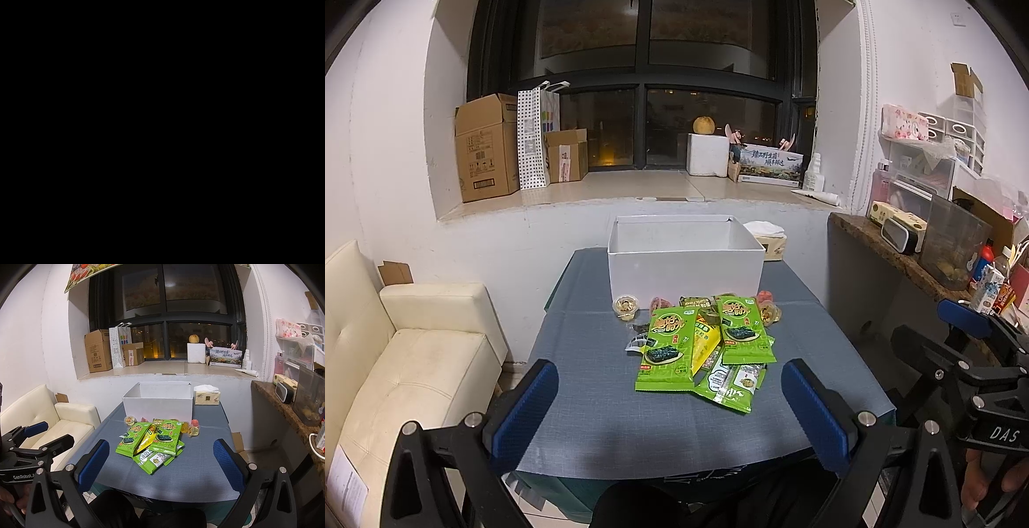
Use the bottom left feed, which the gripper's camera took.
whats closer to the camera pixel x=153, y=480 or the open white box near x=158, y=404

pixel x=153, y=480

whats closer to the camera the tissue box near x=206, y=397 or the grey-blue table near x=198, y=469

grey-blue table

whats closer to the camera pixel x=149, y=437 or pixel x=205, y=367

pixel x=149, y=437

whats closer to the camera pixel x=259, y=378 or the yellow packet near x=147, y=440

yellow packet near x=147, y=440

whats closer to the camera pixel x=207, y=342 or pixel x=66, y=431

pixel x=66, y=431

